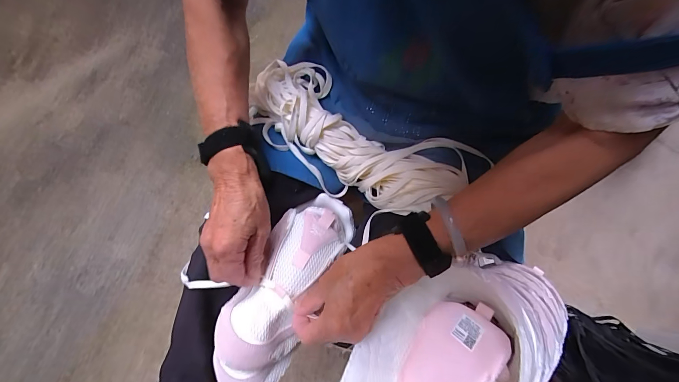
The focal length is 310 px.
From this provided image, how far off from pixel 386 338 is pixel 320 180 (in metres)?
0.207

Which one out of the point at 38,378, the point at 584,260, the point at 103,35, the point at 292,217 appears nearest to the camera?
the point at 292,217

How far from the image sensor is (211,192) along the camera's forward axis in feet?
2.544

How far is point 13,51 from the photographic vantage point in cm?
94.1

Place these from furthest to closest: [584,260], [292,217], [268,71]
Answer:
[584,260], [268,71], [292,217]

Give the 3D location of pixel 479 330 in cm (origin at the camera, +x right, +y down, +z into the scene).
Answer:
(13.5, 13.5, 29.9)

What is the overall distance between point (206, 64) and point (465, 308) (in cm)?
37.0

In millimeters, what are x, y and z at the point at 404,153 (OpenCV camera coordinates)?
(82, -47, 389)

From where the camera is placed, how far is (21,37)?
96.3 cm

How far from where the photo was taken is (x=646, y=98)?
195 mm

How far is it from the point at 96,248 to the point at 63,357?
0.229m

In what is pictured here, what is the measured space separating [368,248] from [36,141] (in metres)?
1.017

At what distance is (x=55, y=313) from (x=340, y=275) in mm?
765

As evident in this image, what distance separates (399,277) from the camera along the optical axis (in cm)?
28.3

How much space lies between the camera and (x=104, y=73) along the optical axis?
921 millimetres

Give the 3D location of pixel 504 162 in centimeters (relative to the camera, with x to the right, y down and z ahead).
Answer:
(14.6, -2.5, 27.5)

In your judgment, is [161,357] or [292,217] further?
[161,357]

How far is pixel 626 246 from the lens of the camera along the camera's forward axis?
0.779 metres

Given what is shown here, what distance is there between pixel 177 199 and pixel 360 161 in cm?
57.9

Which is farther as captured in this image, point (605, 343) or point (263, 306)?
point (605, 343)

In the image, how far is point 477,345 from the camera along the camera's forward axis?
293mm

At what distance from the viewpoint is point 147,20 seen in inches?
39.45

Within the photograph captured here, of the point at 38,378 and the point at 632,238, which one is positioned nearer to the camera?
the point at 38,378
